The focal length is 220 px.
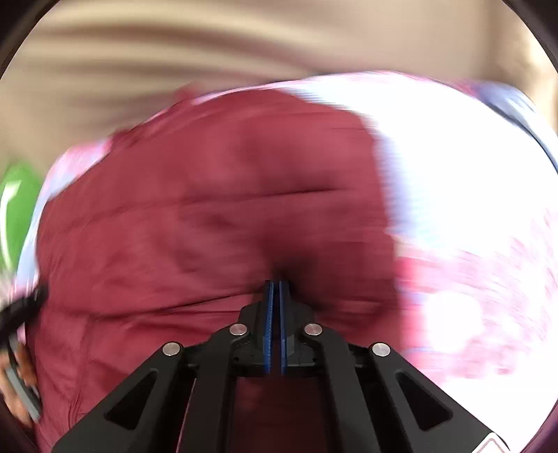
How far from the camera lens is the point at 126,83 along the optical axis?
0.670 feet

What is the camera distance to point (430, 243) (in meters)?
0.124

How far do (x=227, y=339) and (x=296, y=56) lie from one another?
1.023 feet

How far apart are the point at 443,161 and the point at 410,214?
3.09 inches

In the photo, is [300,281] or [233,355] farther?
[300,281]

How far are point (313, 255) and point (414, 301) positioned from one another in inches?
2.84

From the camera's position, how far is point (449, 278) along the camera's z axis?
0.357 ft

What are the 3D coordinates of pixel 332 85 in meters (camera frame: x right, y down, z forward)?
(0.069, -0.191, 0.225)

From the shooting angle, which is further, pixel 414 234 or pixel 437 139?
pixel 437 139

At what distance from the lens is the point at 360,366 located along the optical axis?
60 millimetres

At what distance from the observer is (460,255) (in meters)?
0.113

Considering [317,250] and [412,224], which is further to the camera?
[412,224]

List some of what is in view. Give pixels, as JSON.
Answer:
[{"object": "jacket", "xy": [209, 227]}]

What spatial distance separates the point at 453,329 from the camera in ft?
0.301

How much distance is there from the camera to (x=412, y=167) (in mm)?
153

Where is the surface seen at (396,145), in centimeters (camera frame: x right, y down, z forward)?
(10.8, -8.1, 16.5)

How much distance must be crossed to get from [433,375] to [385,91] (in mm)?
293

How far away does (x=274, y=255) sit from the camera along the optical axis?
4.45 inches
